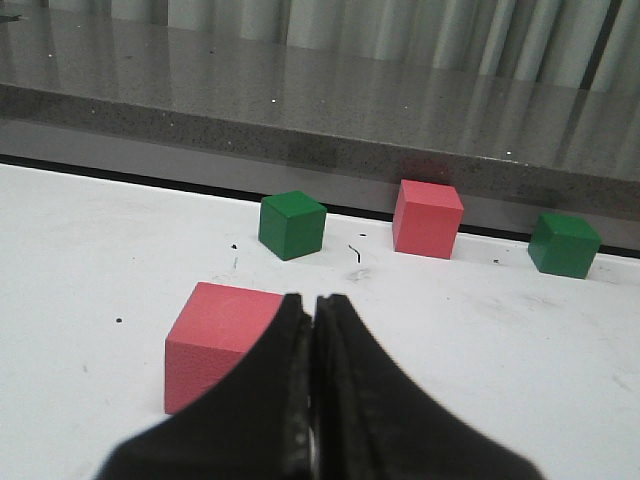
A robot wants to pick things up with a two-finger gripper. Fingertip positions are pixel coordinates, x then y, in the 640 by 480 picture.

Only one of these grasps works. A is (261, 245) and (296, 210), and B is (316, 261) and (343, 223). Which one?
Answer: A

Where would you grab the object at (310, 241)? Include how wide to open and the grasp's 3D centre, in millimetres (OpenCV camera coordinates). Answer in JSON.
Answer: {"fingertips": [[252, 226], [328, 231]], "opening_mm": 77, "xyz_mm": [-30, 12, 495]}

